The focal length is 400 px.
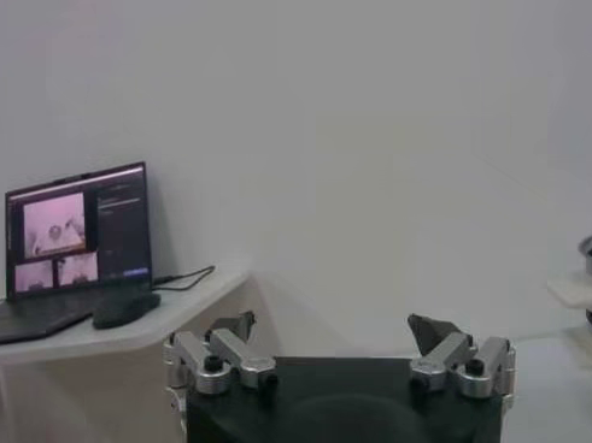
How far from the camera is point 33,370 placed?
38.10 inches

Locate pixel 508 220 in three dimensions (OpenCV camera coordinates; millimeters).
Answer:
(380, -1, 687)

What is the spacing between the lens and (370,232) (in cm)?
74.8

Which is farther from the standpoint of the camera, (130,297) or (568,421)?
(130,297)

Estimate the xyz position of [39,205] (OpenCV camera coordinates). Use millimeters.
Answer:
(-561, -36, 894)

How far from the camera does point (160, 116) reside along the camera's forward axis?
0.839 metres

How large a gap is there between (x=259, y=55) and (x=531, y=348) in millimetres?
727

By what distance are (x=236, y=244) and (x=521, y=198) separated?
0.545 meters

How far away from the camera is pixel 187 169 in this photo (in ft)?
2.735

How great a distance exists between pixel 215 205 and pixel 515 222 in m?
0.574

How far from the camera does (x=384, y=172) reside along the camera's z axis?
2.407 ft

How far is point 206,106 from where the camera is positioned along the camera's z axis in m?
0.812

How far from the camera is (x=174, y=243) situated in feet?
2.802

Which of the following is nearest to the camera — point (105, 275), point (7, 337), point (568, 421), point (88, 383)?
point (568, 421)

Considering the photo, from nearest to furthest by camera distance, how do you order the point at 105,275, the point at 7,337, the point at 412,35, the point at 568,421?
the point at 568,421 < the point at 7,337 < the point at 412,35 < the point at 105,275

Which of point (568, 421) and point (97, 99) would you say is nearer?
point (568, 421)

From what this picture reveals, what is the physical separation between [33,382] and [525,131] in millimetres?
1200

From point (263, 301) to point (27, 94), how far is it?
0.706m

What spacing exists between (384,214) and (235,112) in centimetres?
35.5

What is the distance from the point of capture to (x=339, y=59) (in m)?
0.737

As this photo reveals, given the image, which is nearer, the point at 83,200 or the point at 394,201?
the point at 394,201

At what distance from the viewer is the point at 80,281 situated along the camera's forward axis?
84.3 cm

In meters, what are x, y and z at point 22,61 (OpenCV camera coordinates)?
(-0.608, -0.355, 0.912)
